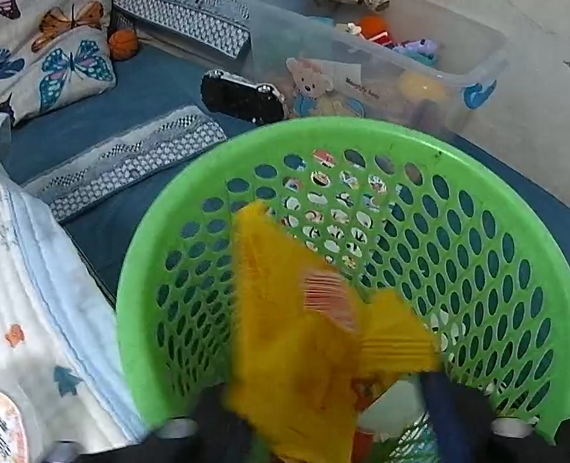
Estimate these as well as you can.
The picture puts point <288, 188> at a depth of 29.7 cm.
The segment joining point <288, 188> and point <224, 326> has a length of 13.5 cm.
Point <292, 31> appears at a camera distance of 59.8 cm.
Of the two, point <160, 209> and point <171, 34>, the one nearest the camera is point <160, 209>.
Along the camera's viewing axis, point <224, 326> is 34.1 cm out.
